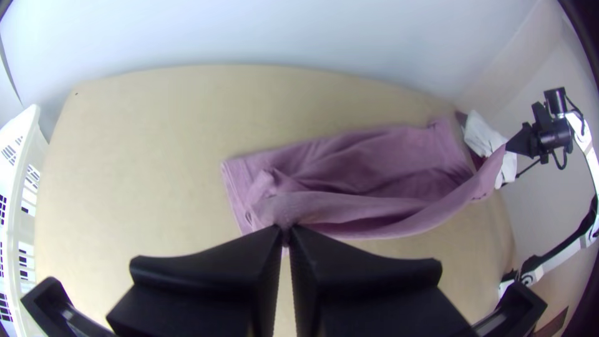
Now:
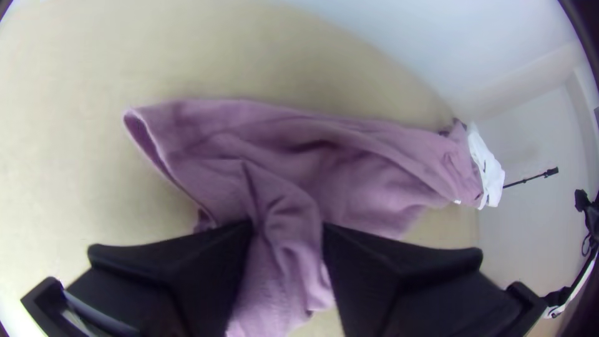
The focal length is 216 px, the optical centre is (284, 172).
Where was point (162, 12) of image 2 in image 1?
[213, 92]
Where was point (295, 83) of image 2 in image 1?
[288, 118]
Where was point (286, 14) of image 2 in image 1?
[281, 78]
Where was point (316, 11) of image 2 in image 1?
[302, 68]
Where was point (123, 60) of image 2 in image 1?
[202, 118]
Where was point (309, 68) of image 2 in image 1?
[296, 108]
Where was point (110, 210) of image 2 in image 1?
[205, 175]
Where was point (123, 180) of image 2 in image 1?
[211, 164]
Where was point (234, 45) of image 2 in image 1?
[253, 105]
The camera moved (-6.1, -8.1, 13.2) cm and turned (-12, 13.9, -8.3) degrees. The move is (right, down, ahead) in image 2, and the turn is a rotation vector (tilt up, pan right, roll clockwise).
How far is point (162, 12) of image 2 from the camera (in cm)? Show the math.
In image 1: (213, 92)
Lens distortion: too large to triangulate
Estimated depth ≈ 11.1 cm
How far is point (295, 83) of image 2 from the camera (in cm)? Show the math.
In image 1: (288, 118)
Lens distortion: small
With the camera's turn undone = (288, 118) rotated by (12, -13.9, 8.3) degrees = (245, 62)
Shift in x = 245 - 295 = -50 px
Pixels from centre = 245 - 284 = -39 px
Depth = (focal length × move right - pixels from centre × move ahead) / shift = (216 × (-6.1) - (-39) × 13.2) / (-50) = (-1317.6 - (-514.8)) / (-50) = -802.8 / (-50) = 16.1 cm
